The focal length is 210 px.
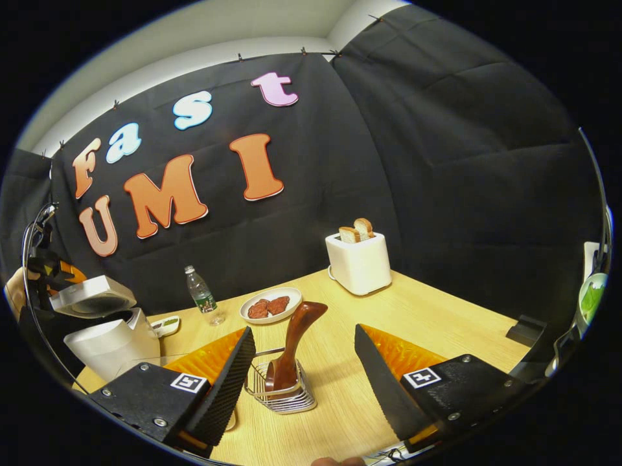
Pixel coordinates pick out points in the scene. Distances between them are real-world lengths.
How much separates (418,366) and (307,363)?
12.60 inches

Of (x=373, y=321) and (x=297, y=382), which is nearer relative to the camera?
(x=297, y=382)

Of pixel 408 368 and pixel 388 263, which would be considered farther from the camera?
pixel 388 263

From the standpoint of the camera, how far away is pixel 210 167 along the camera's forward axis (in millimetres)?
690

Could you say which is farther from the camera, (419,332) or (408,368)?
(419,332)

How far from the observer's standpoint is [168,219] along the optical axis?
2.196 feet

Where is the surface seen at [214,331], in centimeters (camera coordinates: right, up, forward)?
(-28.4, -33.3, 50.0)

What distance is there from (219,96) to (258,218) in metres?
0.659

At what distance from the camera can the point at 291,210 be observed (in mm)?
786

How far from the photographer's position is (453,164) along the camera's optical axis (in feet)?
1.807

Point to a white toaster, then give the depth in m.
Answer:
(359, 263), 0.486 m

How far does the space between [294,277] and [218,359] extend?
748mm

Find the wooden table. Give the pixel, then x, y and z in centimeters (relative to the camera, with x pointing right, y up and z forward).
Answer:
[434, 323], at (24.7, -19.9, 31.9)

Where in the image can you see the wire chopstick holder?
(282, 394)

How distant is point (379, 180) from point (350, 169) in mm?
144

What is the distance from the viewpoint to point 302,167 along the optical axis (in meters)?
0.773

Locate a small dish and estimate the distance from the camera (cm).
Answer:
(167, 323), 56.6 cm

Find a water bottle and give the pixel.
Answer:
[201, 296]

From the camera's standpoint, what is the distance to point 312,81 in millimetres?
726

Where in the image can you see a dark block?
[524, 329]

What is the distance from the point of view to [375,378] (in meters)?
0.086

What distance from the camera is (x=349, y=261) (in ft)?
1.624

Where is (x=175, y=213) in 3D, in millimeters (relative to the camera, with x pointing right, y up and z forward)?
(-521, 91, 675)
